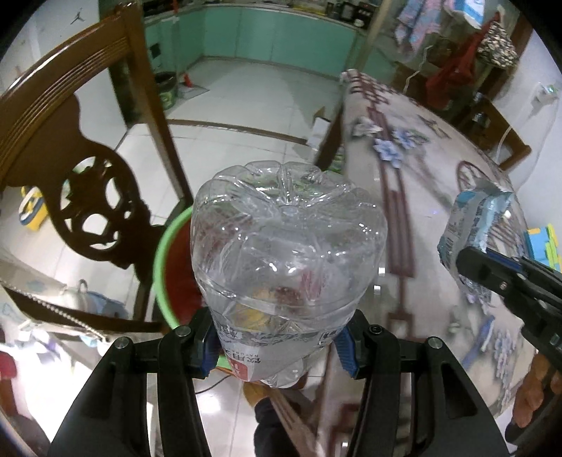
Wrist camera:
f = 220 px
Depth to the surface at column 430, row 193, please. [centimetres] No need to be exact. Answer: Estimated at 29 centimetres.
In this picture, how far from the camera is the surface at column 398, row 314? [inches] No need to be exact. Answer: The surface at column 398, row 314 sits about 7 inches away.
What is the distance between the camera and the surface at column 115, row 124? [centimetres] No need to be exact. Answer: 102 centimetres or so.
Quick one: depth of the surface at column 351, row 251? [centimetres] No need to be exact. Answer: The surface at column 351, row 251 sits about 7 centimetres away.
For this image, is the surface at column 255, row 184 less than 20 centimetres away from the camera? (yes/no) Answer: yes
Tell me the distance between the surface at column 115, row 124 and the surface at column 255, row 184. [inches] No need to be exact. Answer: 63 inches
